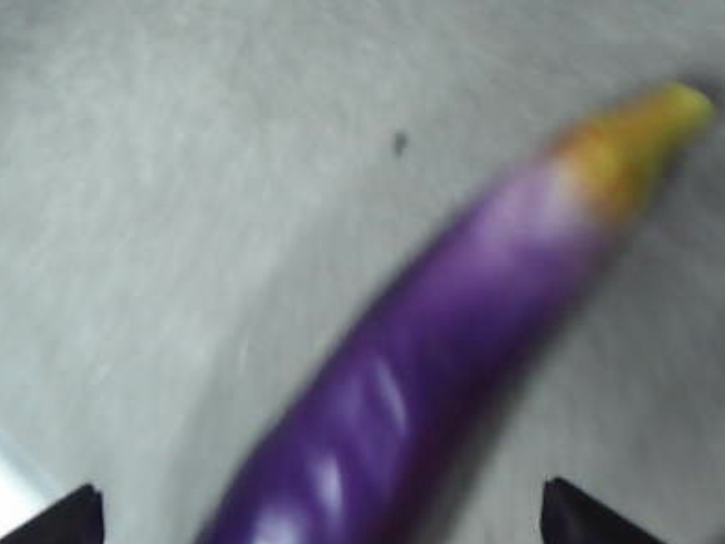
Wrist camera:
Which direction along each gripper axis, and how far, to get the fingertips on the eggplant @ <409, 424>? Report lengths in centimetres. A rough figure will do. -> 2 cm to the right, 3 cm down, 7 cm forward.
